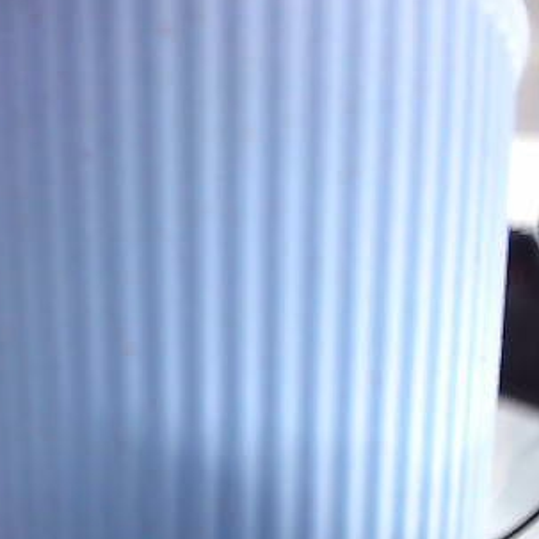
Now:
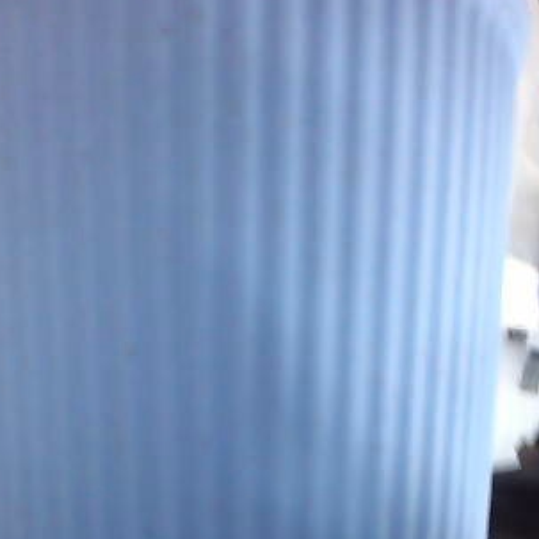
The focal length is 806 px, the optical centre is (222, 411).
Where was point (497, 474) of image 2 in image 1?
hidden
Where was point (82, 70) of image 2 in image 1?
moved
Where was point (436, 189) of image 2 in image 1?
moved
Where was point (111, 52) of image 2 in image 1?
moved
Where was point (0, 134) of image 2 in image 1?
moved
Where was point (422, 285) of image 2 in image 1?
moved
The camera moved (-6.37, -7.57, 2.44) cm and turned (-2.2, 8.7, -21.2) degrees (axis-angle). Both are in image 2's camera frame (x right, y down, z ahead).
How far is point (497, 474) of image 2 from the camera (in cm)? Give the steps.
Same point in image 1: hidden, so can't triangulate
Estimated depth ≈ 34.1 cm
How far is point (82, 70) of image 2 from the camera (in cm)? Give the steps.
Same point in image 1: it moved, so can't triangulate
Estimated depth ≈ 6.7 cm
